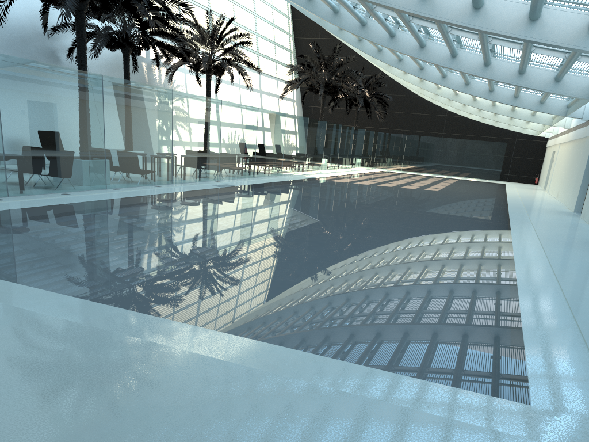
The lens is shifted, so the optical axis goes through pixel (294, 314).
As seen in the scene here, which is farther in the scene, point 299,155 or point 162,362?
point 299,155

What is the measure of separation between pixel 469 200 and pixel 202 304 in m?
16.8

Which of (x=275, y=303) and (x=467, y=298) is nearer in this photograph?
(x=275, y=303)

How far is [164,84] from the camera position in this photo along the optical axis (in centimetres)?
2428

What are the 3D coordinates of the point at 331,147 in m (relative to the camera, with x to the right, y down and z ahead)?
(2.07, -9.48, 28.42)

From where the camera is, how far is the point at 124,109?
12.7 m

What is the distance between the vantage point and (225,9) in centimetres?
2976

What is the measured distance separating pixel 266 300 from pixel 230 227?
14.2 feet

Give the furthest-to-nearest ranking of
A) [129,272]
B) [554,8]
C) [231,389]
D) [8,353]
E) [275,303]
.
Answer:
[554,8]
[129,272]
[275,303]
[8,353]
[231,389]

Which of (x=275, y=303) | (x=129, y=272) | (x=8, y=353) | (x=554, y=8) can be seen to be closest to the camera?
(x=8, y=353)

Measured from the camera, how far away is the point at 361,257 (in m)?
7.84

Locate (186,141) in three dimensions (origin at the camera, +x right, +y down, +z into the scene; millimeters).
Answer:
(-3329, -5322, 15479)

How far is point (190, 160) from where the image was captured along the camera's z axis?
52.1ft

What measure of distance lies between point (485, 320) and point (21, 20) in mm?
19192

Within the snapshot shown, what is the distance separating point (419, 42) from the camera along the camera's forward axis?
45.7ft

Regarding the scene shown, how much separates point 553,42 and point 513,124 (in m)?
24.3

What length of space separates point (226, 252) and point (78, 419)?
15.5 feet

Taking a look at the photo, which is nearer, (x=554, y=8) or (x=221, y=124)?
(x=554, y=8)

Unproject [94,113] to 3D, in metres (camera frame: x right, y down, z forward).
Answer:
(-4.73, -4.73, 11.83)

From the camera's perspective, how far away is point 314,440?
2.86 m

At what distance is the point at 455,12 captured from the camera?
8853mm

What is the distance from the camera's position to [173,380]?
3396 millimetres

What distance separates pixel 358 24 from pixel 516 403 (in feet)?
48.4
